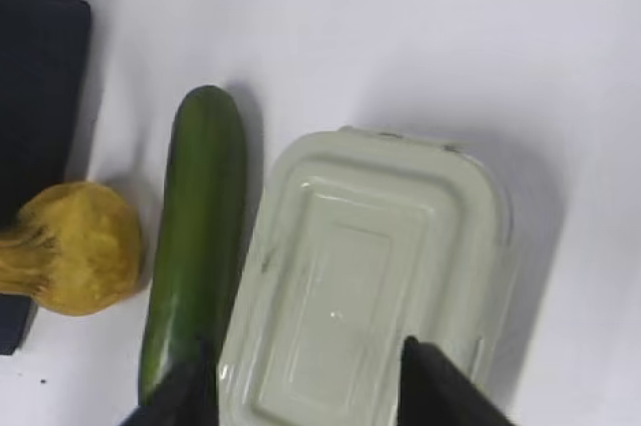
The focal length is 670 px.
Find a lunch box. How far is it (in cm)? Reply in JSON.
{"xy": [362, 322], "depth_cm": 24.9}
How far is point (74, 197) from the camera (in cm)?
35.5
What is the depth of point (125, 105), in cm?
40.9
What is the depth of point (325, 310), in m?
0.26
